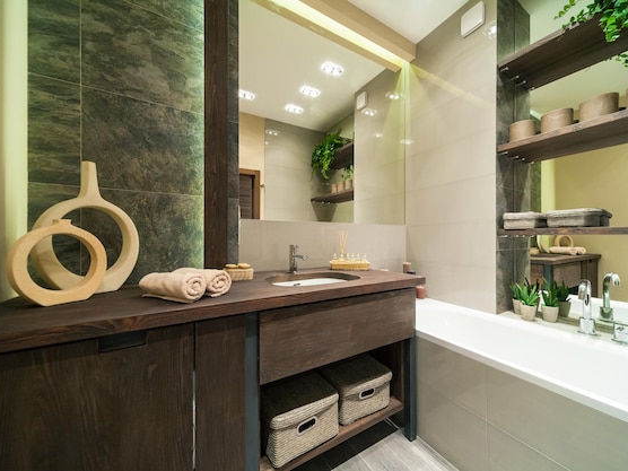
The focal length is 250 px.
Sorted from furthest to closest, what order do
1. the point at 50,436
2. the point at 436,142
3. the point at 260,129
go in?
the point at 436,142 > the point at 260,129 > the point at 50,436

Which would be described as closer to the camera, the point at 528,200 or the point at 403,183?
the point at 528,200

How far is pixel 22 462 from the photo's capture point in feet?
1.96

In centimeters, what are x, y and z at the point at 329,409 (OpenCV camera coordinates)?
(8, 81, 115)

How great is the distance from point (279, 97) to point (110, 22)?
861 mm

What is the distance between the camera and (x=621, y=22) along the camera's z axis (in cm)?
111

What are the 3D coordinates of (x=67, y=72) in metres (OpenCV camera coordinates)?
(-1.00, -0.66, 1.04)

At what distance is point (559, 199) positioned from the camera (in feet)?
5.17

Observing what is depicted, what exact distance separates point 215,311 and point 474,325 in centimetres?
172

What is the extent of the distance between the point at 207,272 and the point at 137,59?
42.3 inches

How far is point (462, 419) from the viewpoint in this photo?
1157 mm

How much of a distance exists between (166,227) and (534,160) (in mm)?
2366

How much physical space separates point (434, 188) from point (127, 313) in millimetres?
2076

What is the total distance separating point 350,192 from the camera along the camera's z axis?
1.97 metres

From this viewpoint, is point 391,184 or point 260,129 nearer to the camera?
point 260,129

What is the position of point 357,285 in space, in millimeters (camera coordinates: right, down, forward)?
(197, 221, 1093)

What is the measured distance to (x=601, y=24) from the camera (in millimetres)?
1146

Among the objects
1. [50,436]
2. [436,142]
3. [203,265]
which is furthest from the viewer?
[436,142]

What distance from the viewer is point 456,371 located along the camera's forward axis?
1.20 metres

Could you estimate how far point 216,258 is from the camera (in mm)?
1259

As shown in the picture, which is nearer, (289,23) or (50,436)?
(50,436)

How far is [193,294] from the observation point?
801 mm

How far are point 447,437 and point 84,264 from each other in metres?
1.87
